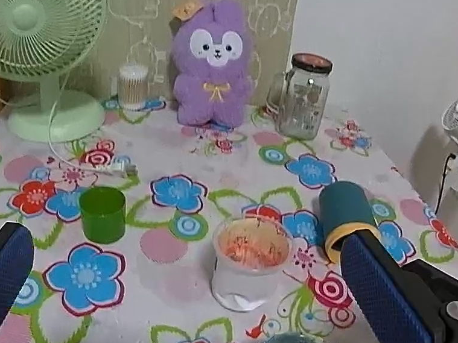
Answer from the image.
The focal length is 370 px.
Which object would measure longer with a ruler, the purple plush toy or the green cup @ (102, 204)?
the purple plush toy
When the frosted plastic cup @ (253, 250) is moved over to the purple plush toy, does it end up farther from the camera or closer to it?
farther
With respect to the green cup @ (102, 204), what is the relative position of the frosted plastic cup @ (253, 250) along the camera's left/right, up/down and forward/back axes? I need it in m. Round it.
0.17 metres right, 0.04 metres down, 0.05 metres back
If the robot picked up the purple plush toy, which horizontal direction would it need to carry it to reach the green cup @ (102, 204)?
left
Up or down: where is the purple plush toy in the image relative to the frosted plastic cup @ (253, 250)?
up
